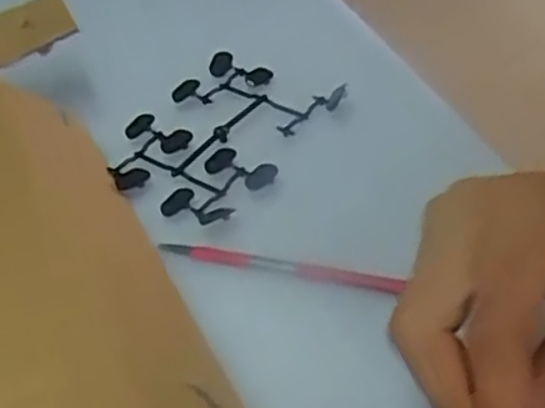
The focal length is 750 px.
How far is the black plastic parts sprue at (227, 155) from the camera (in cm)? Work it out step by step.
Edges: (108, 169), (345, 83)
Actual span ≈ 14.2 cm
Span in pixels = √((345 - 108)² + (169 - 83)²) = 252 px
Distance = focal length × actual span / span in pixels = 750 × 14.2 / 252 = 42.3 cm
